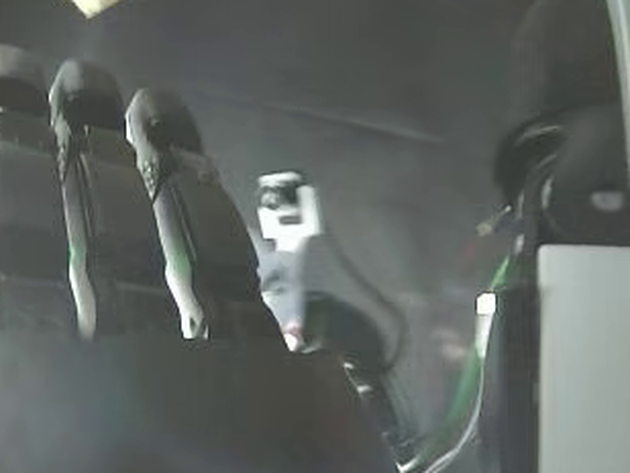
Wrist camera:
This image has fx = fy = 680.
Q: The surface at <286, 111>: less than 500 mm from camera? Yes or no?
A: no
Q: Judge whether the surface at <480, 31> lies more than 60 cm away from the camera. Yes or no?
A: yes
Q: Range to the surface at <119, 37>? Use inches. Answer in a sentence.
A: The depth of the surface at <119, 37> is 30.4 in.
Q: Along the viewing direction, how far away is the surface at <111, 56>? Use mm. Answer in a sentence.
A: The distance from the camera to the surface at <111, 56> is 762 mm.
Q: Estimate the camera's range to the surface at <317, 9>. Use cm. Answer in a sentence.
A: The distance from the camera to the surface at <317, 9> is 84.0 cm.
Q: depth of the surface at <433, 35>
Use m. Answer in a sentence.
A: The camera sees the surface at <433, 35> at a depth of 0.886 m.
